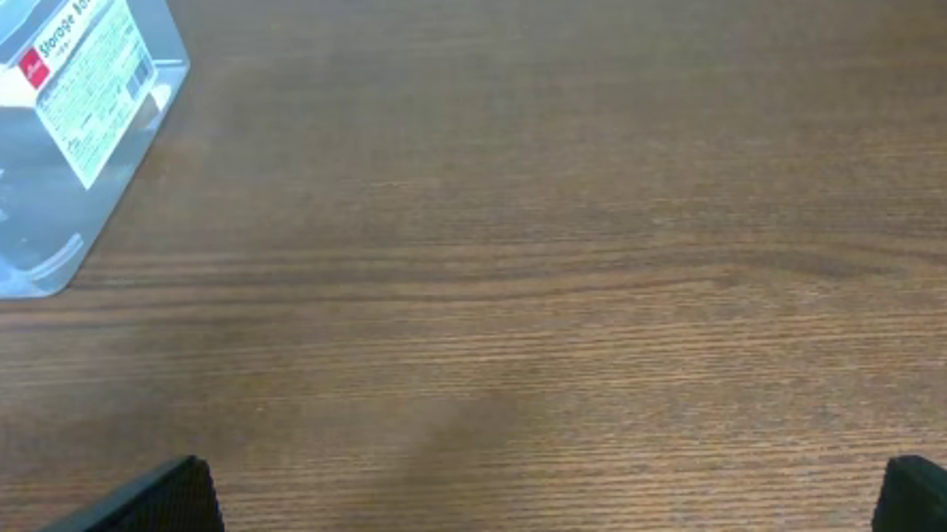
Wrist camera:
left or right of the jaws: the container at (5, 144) Left.
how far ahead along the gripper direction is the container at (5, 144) 158mm.
